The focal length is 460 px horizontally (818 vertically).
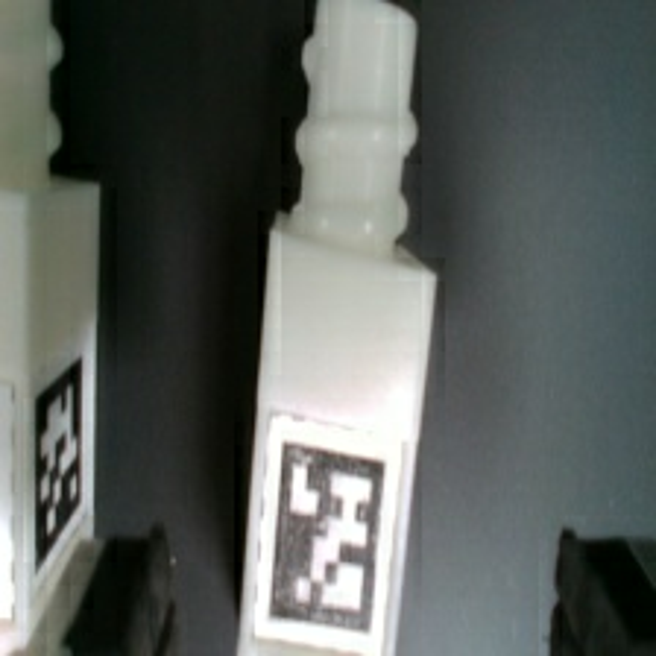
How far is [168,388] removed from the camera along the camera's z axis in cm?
12.0

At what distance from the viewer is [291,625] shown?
0.317 feet

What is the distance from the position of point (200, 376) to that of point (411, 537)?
0.066 m

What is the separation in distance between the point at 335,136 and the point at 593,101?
0.075 metres

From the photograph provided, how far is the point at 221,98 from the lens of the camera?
10.8cm

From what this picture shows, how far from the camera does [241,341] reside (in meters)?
0.119

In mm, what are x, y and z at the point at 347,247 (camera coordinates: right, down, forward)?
(3, -8, 88)

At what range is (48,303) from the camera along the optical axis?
0.300 ft

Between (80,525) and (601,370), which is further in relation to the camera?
(601,370)

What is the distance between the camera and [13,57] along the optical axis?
0.082 m

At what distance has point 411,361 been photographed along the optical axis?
0.297ft

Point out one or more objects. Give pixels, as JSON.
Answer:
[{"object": "black-and-white marker tag", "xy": [332, 537]}]

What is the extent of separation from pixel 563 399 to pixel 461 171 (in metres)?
0.051

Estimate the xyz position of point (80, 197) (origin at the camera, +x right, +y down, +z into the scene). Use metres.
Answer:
(-0.055, -0.015, 0.101)

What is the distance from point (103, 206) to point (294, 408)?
0.056 meters

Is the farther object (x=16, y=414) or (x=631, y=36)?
(x=631, y=36)

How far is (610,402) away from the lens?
5.38 inches

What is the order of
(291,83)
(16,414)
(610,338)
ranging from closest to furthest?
(16,414) → (291,83) → (610,338)
